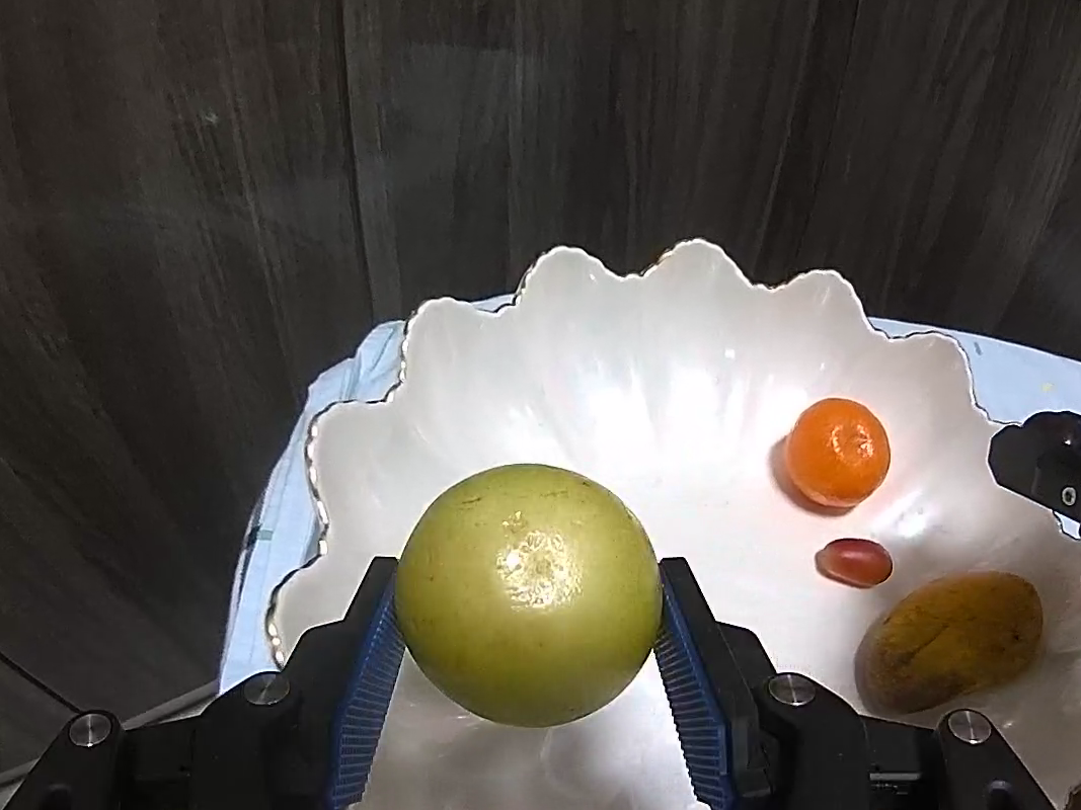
1. Can you estimate how wide the large green round fruit near (528, 594) actually is? (Unit: cm) Just the number.
4.3
2. Of the two, the white scalloped bowl and the tangerine, which one is farther back?
white scalloped bowl
3. Depth comparison between the large green round fruit near (528, 594) and the small red grape-like fruit near (852, 563): which is farther?
small red grape-like fruit
4. Give me the range from the camera to the yellow-brown mango. (Unit: cm) Just the number.
16.5
